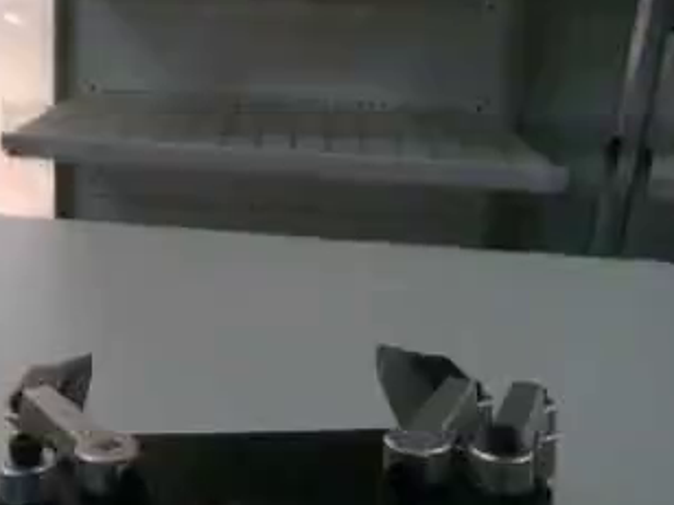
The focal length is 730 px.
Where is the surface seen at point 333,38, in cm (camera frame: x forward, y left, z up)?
(143.6, 0.9, 42.5)

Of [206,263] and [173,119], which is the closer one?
[206,263]

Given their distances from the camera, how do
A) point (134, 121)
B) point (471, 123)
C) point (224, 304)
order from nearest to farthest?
point (224, 304) → point (134, 121) → point (471, 123)

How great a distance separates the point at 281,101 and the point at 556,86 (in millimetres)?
529

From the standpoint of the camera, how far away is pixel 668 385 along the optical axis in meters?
0.460

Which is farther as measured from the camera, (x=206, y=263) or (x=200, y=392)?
(x=206, y=263)

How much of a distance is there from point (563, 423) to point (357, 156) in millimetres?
780

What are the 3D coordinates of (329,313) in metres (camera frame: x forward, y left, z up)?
(0.499, 0.007, -0.041)

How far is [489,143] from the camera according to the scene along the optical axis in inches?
51.11

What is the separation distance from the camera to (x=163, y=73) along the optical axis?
1.451 m

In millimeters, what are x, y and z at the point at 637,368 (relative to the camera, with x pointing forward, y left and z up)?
(476, -180, -70)

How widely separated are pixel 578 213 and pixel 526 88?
0.379 metres

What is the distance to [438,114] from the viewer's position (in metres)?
1.460

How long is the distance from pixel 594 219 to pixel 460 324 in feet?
2.211

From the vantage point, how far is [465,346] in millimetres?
477

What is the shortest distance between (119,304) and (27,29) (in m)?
1.401

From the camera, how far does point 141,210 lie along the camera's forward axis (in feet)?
5.022

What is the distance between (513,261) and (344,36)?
93.3cm

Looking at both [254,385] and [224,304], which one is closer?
[254,385]

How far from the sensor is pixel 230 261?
0.562 meters

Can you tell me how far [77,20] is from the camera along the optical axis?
1.404 meters

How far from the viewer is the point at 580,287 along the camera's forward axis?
23.05 inches

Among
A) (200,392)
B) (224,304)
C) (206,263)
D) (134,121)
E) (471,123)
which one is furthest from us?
(471,123)
